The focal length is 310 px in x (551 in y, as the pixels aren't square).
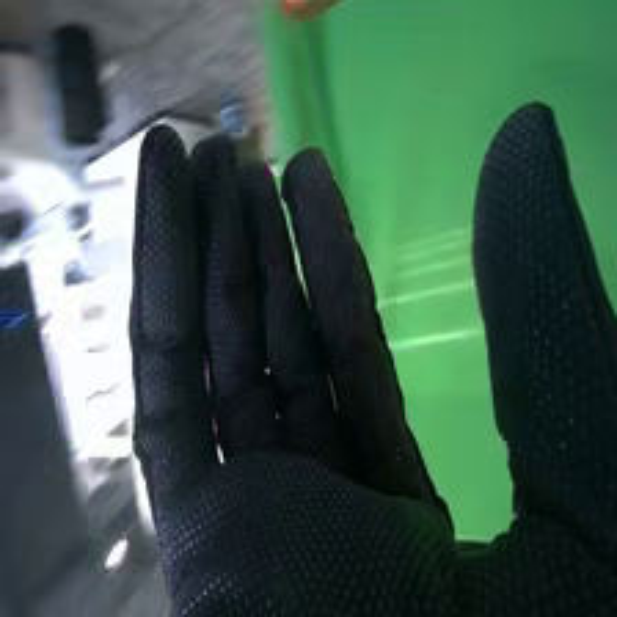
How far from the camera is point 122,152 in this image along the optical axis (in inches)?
97.07
